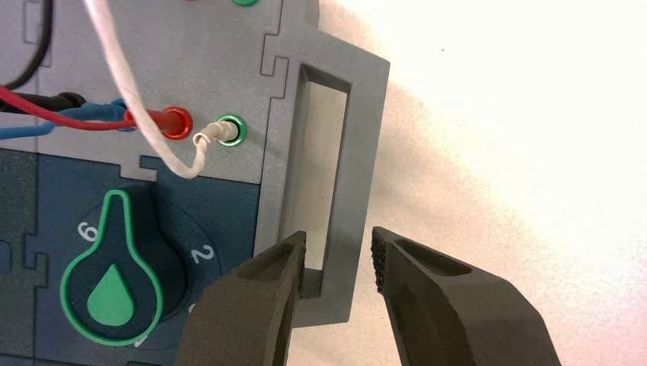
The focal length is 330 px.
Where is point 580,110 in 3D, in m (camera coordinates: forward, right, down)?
(0.217, 0.174, -0.048)

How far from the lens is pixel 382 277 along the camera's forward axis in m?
0.13

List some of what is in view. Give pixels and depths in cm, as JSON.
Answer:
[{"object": "grey handle", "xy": [358, 171], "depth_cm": 13.7}, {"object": "raised green-edged knob", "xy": [115, 283], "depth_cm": 12.5}]

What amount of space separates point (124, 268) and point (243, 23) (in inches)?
4.22

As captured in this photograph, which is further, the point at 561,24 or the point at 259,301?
the point at 561,24

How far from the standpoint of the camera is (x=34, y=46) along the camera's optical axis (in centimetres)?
13.3

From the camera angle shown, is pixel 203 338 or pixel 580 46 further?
pixel 580 46

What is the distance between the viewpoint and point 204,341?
69mm

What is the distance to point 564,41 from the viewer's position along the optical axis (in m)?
0.21

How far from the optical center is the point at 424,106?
0.717 ft

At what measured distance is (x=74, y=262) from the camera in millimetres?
126

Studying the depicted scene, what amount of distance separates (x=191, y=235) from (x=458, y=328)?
111 millimetres

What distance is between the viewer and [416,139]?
8.73 inches

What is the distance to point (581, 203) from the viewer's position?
0.23 meters

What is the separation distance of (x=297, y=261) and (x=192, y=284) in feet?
0.21

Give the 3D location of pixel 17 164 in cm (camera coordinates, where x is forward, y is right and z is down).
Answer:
(13.9, -13.2, -0.7)

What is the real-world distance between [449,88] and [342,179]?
126mm

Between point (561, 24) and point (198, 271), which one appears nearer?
point (198, 271)
